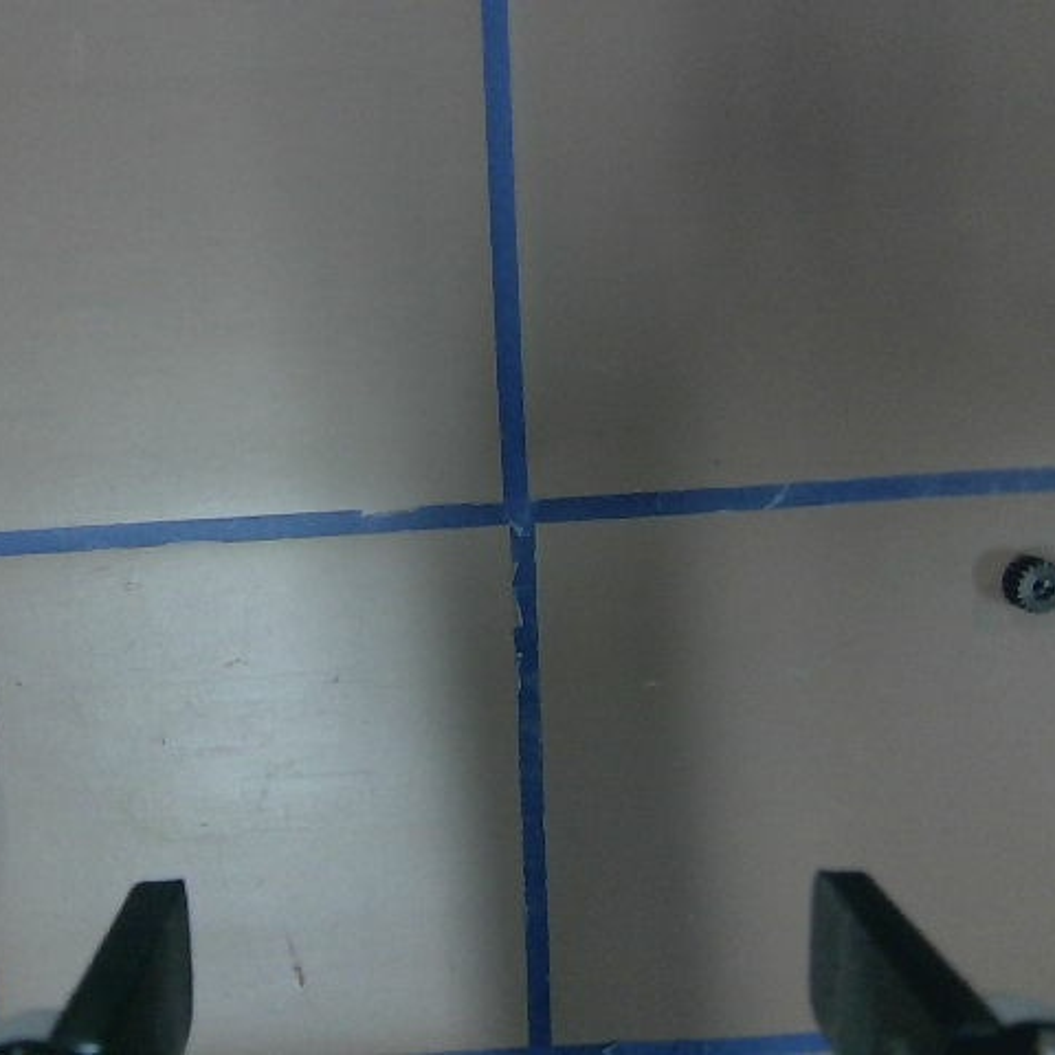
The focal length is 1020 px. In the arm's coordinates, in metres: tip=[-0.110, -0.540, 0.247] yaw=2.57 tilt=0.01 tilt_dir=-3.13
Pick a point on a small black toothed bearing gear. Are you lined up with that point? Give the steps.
Small black toothed bearing gear: pixel (1036, 583)
Spot straight below the gripper: (445, 604)
Error right in the picture ≈ 0.238 m
Error up in the picture ≈ 0.005 m
Picture right, in the arm's axes = (cos(yaw), sin(yaw)) = (cos(2.57), sin(2.57)) = (-0.841, 0.541)
Picture up, in the arm's axes = (-sin(yaw), cos(yaw)) = (-0.541, -0.841)
Move = error right · picture right + error up · picture up = 0.238 · (-0.841, 0.541) + 0.005 · (-0.541, -0.841) = (-0.203, 0.125) m
Target = tip + move = (-0.110, -0.540) + (-0.203, 0.125) = (-0.313, -0.415) m
Distance to move = √((-0.203)² + 0.125²) = 0.238 m
Lined up (within 0.02 m)? 0.238 ≥ 0.02, so no
